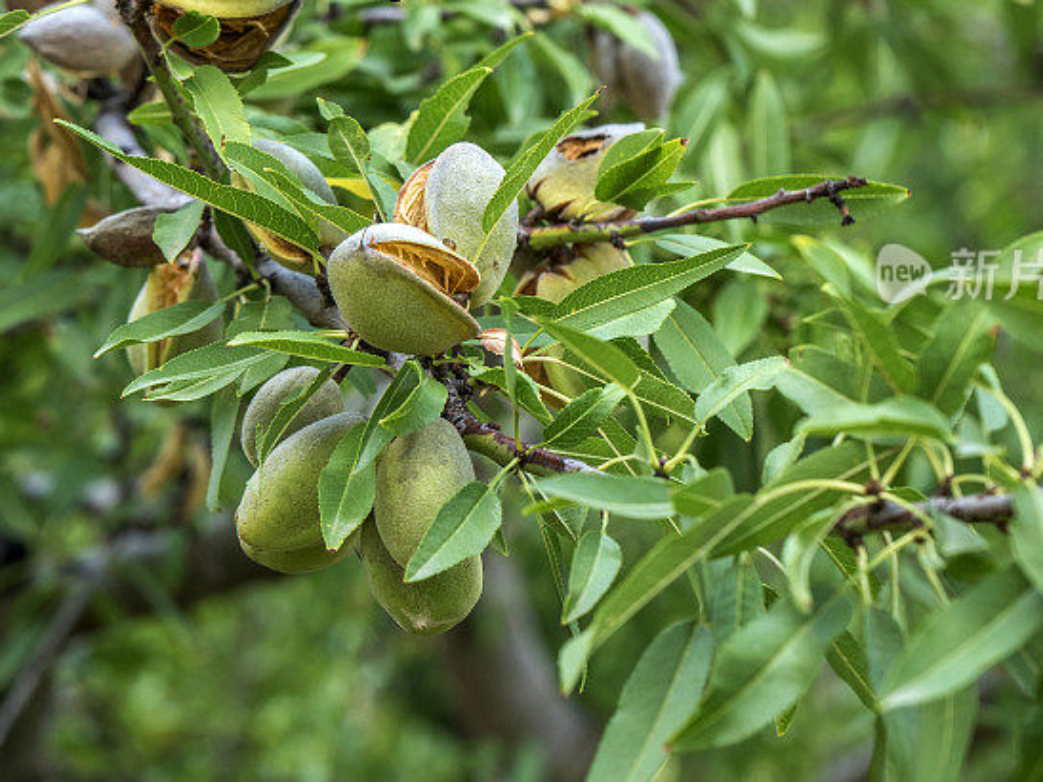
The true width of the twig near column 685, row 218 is 0.4 centimetres.
